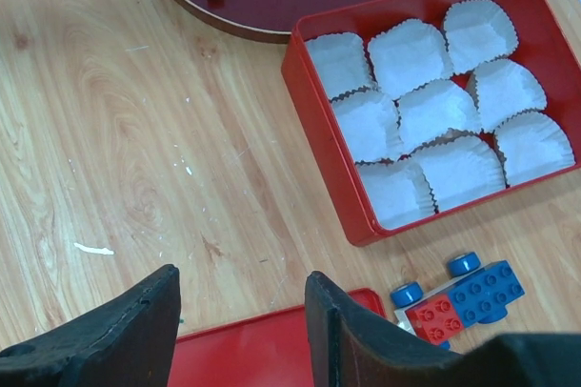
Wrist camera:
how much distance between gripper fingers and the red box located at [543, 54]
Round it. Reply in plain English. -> 0.43m away.
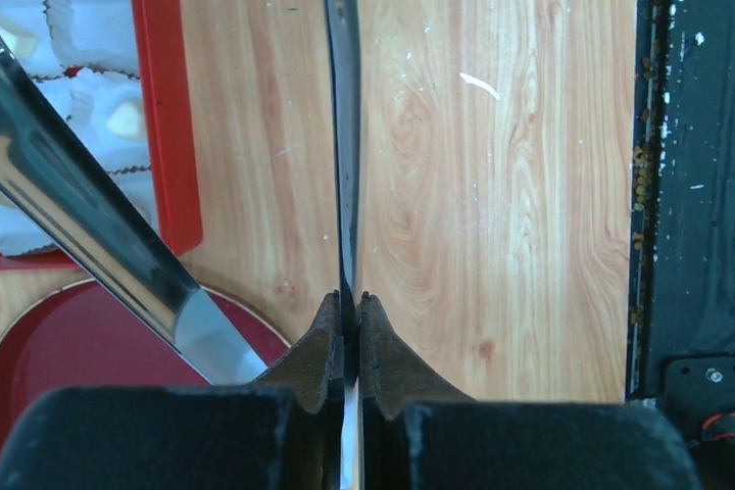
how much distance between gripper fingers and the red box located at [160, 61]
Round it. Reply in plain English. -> 0.23m away.
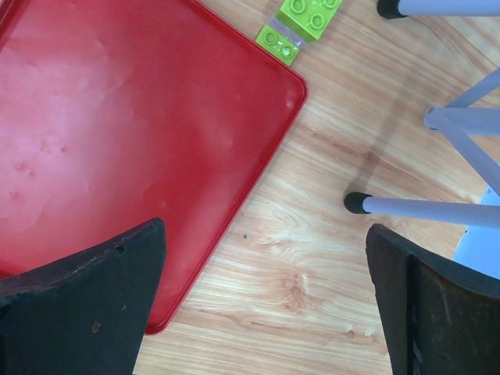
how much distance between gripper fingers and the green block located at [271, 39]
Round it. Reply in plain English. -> 0.16m away.
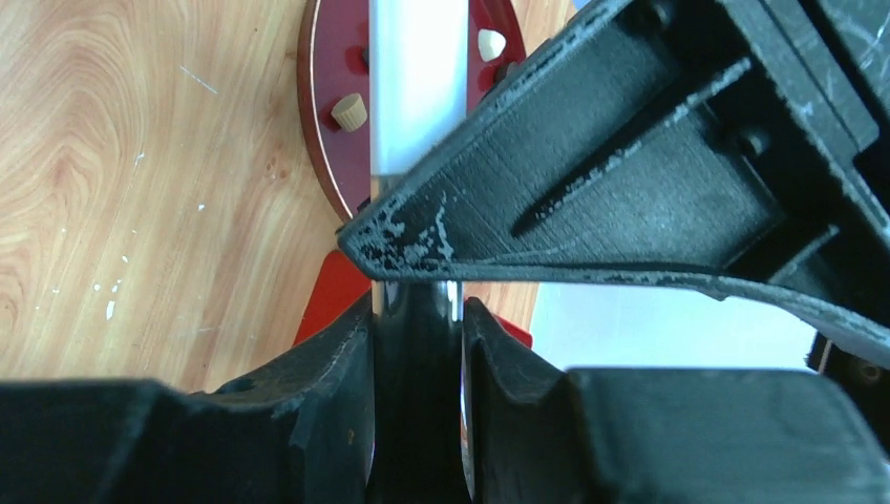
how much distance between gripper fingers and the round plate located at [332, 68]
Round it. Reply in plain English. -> 0.23m away.
